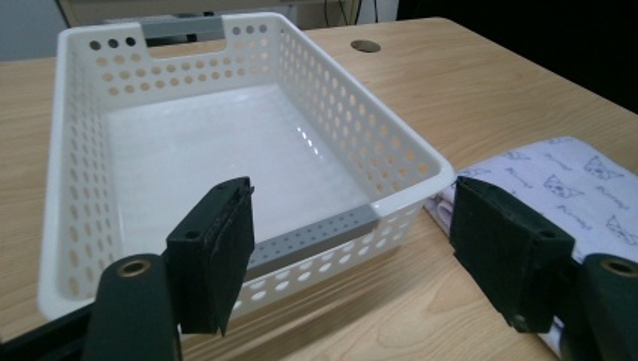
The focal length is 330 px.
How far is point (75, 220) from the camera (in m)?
0.168
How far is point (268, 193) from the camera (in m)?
0.281
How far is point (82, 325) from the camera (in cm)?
5.9
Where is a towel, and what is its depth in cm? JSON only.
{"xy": [571, 181], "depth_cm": 29.0}
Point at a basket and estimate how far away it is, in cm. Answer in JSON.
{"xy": [56, 187], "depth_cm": 16.2}
